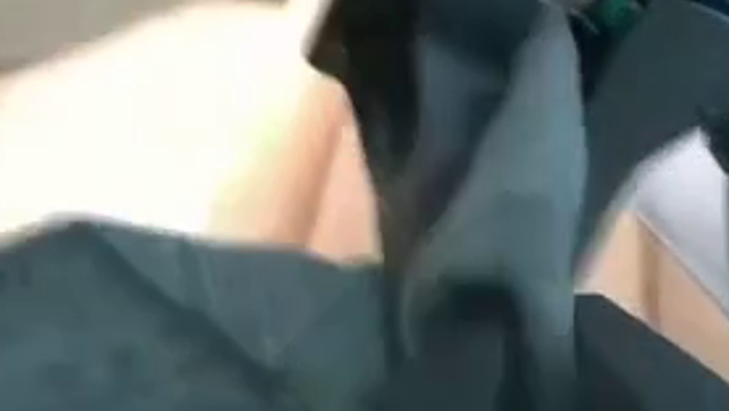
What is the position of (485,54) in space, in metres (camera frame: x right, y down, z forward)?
(0.019, -0.024, 0.131)

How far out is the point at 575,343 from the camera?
9.8cm

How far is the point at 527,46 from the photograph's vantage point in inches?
5.19

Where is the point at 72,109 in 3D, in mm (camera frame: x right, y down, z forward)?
(-100, -34, 309)

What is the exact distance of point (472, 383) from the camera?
7.8 centimetres

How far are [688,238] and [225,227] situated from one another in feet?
0.677

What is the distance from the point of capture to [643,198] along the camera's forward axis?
14.88 inches

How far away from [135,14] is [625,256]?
22.1 centimetres

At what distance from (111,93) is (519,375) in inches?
10.12

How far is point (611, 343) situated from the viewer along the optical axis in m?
0.087

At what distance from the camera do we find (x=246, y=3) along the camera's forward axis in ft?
1.207

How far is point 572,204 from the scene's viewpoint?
0.114 metres

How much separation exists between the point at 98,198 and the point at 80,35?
7.0 centimetres

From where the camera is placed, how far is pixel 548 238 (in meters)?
0.105

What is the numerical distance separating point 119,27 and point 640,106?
247 mm

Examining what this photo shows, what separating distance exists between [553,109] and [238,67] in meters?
0.240

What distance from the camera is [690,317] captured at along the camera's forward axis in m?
0.348

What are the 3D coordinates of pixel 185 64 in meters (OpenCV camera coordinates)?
(-0.068, -0.054, 0.338)
